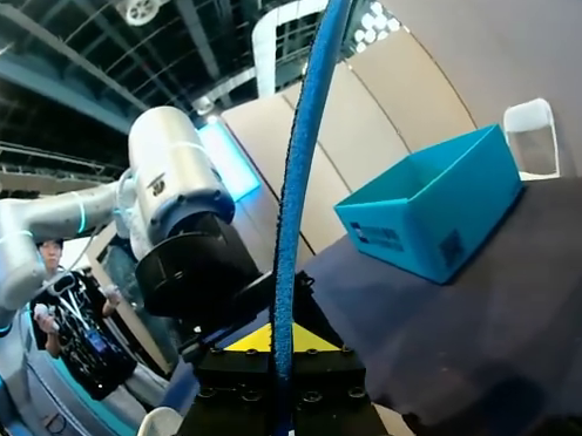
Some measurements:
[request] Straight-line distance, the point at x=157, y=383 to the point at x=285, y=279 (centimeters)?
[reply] 144cm
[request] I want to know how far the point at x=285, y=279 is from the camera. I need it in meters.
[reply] 0.08m
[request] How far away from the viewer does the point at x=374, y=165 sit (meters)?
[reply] 2.25m
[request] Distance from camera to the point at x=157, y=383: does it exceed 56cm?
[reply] yep
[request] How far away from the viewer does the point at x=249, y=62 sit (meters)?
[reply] 4.70m
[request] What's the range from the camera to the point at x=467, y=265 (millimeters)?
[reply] 301mm
